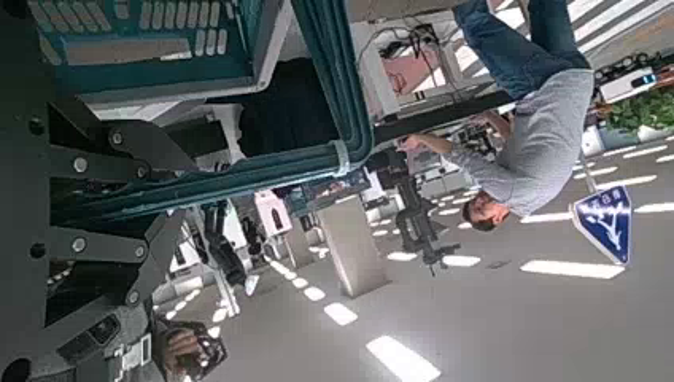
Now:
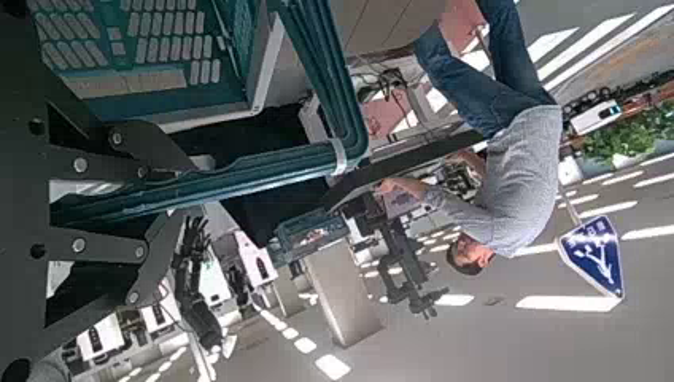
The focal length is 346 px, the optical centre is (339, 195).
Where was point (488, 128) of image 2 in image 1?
[519, 89]
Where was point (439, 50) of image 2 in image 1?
[479, 7]
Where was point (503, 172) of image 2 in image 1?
[528, 133]
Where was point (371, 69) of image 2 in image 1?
[403, 23]
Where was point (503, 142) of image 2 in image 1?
[532, 104]
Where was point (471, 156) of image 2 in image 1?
[496, 118]
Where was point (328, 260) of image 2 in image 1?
[339, 216]
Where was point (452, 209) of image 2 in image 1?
[474, 167]
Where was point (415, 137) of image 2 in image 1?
[440, 97]
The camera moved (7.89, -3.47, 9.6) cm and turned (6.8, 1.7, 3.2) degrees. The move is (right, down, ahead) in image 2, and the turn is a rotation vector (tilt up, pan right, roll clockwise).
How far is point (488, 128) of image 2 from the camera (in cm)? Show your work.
In image 1: (519, 89)
Lens distortion: small
Without the rotation = (519, 89) rotated by (-6.8, -1.7, -3.2) degrees = (496, 125)
Disparity in x = 496 - 488 = 8 px, too small to triangulate
Depth by eye ≈ 154.0 cm
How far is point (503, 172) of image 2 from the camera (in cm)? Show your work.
In image 1: (528, 133)
Lens distortion: small
Without the rotation = (528, 133) rotated by (-6.8, -1.7, -3.2) degrees = (510, 165)
Disparity in x = 510 - 503 = 7 px, too small to triangulate
Depth by eye ≈ 149.2 cm
